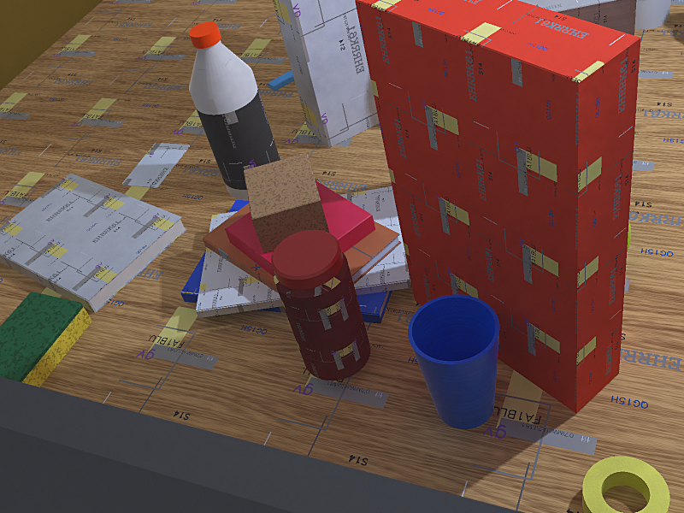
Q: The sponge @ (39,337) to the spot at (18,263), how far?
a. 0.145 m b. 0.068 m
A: a.
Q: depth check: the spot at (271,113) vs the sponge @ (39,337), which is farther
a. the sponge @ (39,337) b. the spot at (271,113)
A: b.
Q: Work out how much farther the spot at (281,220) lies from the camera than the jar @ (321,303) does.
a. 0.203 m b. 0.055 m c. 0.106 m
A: c.
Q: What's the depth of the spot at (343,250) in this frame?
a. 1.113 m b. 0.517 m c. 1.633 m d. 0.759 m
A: d.
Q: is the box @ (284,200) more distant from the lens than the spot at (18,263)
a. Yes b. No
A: b.
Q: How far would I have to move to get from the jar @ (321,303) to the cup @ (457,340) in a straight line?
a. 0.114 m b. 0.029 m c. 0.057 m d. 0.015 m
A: a.
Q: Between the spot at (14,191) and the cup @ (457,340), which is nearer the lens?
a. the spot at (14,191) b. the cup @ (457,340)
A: b.
